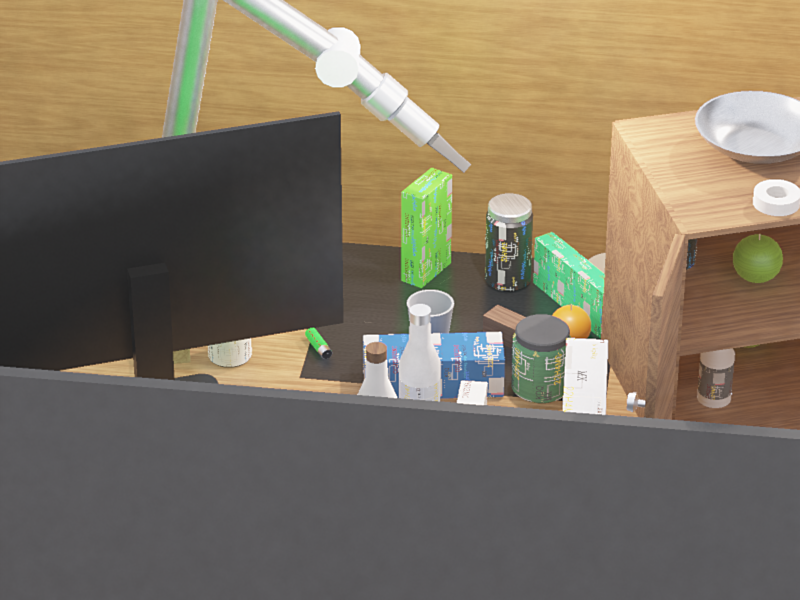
Prompt: Tell me how far into the scene the surface at (624,366) sits, measured from the camera.
(A) 1.82 m
(B) 0.83 m
(C) 4.00 m
Response: (C)

Prompt: Can you measure the box at (426,227) to the battery at (318,343)?
(A) 0.52 m
(B) 0.14 m
(C) 0.27 m
(D) 1.03 m
Response: (C)

Prompt: What's the depth of the surface at (530,354) in this frame?
(A) 8.46 m
(B) 3.95 m
Response: (B)

Prompt: Judging from the image, how far is the surface at (624,366) from the monitor at (170,245)?
(A) 0.72 m
(B) 1.46 m
Response: (A)

Prompt: Judging from the image, how far is the surface at (622,82) from the surface at (9,572)?
(A) 1.33 m
(B) 0.61 m
Response: (A)

Prompt: Depth to the battery at (318,343), please.
(A) 1.48 m
(B) 2.46 m
(C) 6.82 m
(D) 4.10 m
Response: (D)

